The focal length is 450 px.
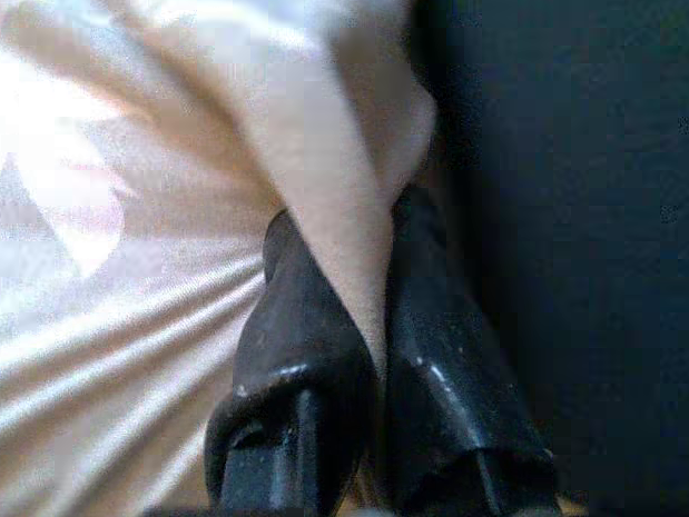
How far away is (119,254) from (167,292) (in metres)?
0.013

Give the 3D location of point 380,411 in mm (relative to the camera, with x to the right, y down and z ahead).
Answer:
(5, 20, 59)

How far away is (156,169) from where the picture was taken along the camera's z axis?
0.292 feet

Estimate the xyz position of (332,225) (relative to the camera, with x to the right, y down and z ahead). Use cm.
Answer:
(-0.2, -0.4, 6.0)

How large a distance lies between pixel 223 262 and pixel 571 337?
0.440 feet

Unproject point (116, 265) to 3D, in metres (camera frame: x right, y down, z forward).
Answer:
(-0.045, 0.001, 0.089)

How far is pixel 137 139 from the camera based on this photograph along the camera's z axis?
0.089 m

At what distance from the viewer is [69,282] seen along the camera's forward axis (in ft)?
0.289

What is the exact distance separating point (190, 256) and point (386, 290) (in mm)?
48

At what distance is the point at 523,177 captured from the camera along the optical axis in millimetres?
169

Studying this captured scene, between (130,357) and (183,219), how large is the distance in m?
0.029

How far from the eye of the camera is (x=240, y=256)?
0.091 metres

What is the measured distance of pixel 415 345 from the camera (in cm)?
5.4

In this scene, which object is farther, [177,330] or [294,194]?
[177,330]

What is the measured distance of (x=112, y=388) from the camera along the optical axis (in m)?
0.085

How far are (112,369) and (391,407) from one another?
0.188 ft

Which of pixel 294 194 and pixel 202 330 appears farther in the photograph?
pixel 202 330

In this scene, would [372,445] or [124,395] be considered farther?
[124,395]

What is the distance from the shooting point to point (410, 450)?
0.055 m

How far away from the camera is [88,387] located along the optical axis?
0.277 feet
